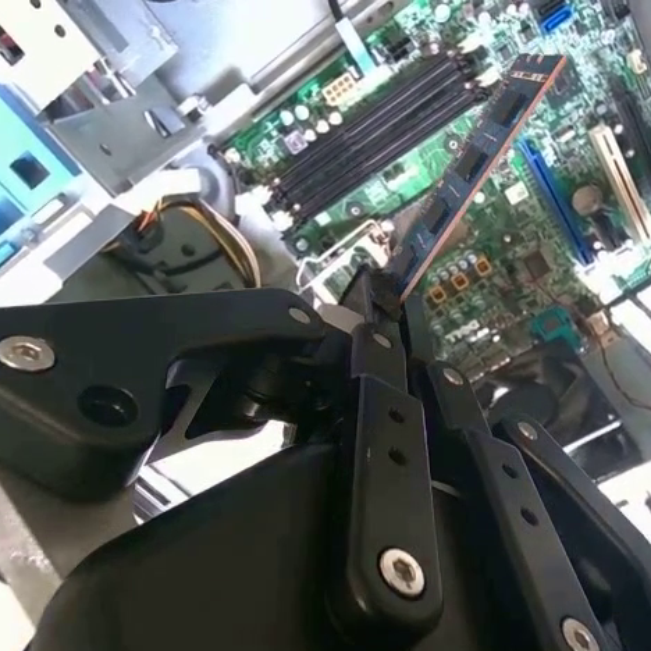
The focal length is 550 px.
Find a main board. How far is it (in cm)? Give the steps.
Pixel: (590, 207)
Endpoints: (383, 26), (596, 309)
Size in the image = sqrt((596 - 383)**2 + (309 - 26)**2) = 354 px
Actual size ~ 23.9 cm
Distance from the camera = focal length * actual size / size in the image = 550 * 23.9 / 354 = 37.1 cm
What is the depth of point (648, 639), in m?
0.077
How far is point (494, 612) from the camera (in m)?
0.072
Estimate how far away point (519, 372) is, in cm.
35.8
